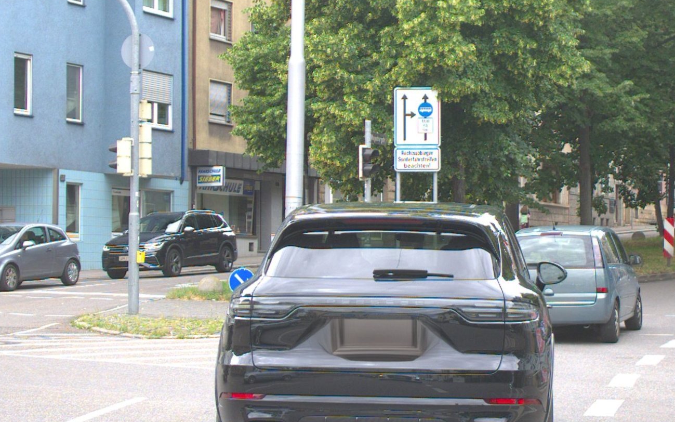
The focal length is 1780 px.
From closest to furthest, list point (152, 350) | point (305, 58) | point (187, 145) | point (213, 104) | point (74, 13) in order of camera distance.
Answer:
point (152, 350), point (305, 58), point (74, 13), point (187, 145), point (213, 104)

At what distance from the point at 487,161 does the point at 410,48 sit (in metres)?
3.26

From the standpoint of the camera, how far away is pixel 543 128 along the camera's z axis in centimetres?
3661

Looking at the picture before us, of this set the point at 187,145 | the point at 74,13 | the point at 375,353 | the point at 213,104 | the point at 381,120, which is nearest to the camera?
the point at 375,353

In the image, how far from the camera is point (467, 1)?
109ft

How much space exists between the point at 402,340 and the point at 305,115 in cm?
2756

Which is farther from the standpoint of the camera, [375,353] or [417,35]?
[417,35]

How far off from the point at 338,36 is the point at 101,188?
605 inches

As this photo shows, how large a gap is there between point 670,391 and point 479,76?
17.5 meters

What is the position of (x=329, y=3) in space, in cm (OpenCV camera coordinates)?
(-16, -429, 3719)

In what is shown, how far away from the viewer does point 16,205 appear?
48.8 meters

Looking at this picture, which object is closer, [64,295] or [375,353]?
[375,353]

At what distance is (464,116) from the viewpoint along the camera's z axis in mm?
35985

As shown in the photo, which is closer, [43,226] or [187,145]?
[43,226]

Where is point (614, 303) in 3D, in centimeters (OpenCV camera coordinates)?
(364, 120, 2340)

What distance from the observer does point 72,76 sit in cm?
4857

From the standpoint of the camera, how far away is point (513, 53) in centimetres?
3459

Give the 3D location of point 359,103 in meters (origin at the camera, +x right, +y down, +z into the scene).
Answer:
(0.44, -2.10, 35.12)

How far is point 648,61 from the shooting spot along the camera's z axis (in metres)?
42.4

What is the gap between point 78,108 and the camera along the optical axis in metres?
48.7

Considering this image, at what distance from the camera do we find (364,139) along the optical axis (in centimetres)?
3506

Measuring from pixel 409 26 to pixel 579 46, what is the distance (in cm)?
346

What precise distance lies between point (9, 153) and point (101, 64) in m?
5.06
